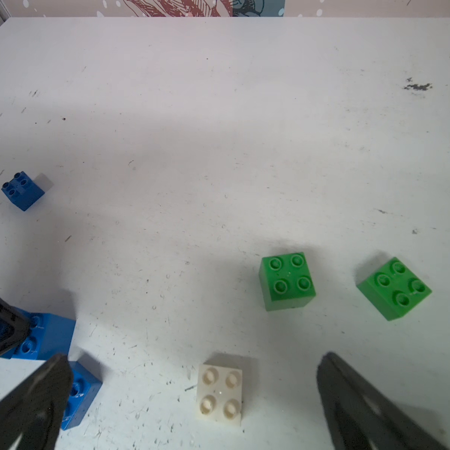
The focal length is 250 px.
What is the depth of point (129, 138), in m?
0.33
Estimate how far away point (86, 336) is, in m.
0.23
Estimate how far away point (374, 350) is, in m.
0.19
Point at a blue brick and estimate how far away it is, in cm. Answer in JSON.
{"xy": [22, 191], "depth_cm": 29.5}
